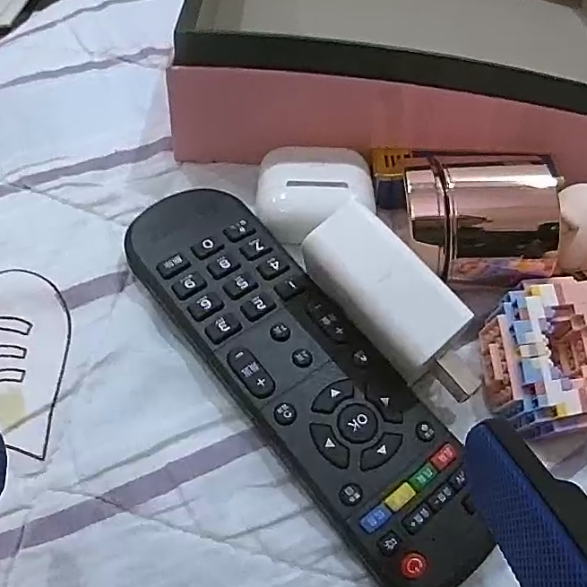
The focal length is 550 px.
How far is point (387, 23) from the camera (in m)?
0.286
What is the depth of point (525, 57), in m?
0.277
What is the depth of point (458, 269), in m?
0.164
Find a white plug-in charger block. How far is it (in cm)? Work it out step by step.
Position in the image: (365, 267)
Edges: (366, 336), (434, 274)
Apparent size = sqrt((434 - 366)^2 + (336 - 274)^2) = 92 px
Real size: about 2.5 cm
Depth = focal length * real size / apparent size = 550 * 2.5 / 92 = 14.9 cm
